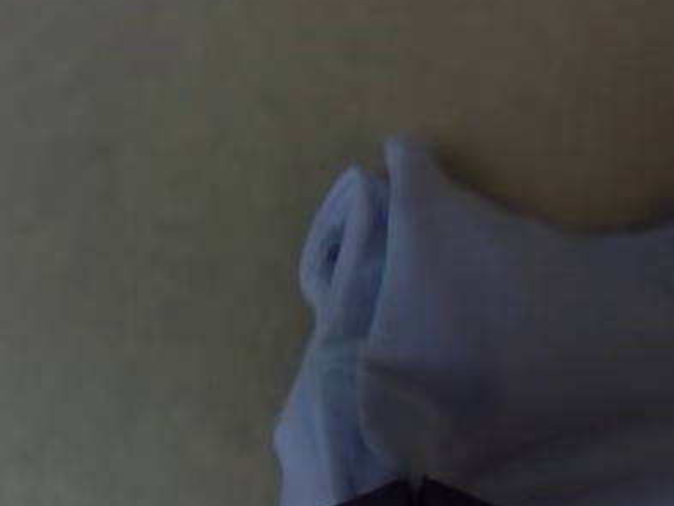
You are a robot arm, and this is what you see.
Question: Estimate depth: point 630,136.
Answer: 240 mm

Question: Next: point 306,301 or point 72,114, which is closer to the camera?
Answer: point 306,301

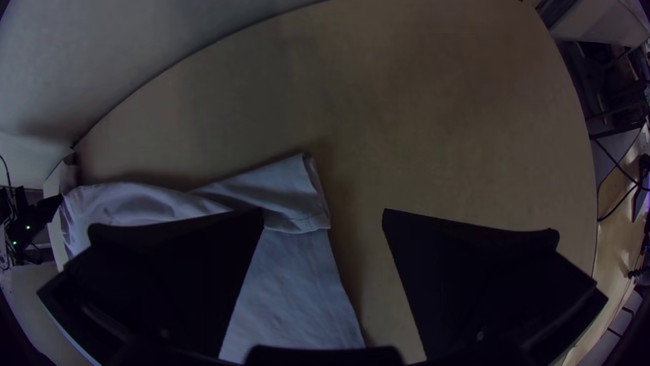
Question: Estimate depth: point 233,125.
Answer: 187 mm

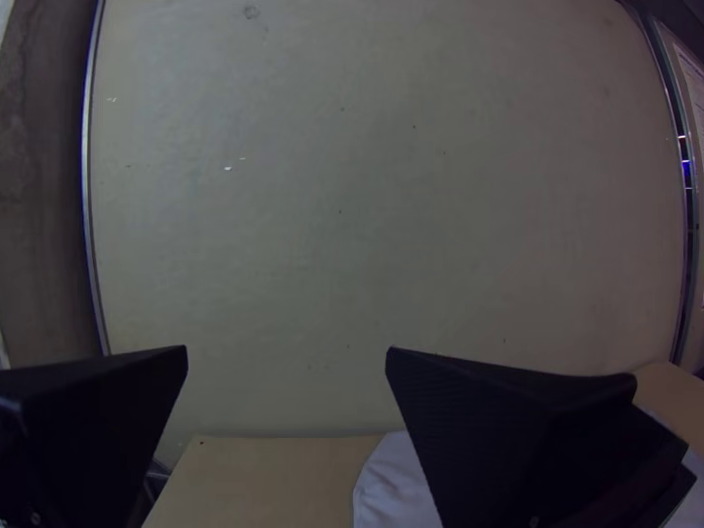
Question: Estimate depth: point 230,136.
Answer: 482 mm

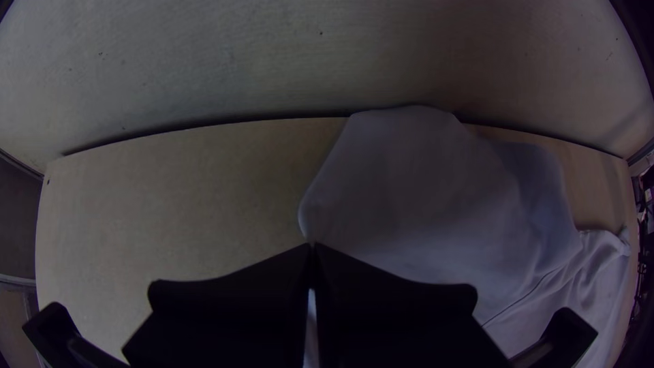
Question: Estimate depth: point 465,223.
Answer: 135 mm

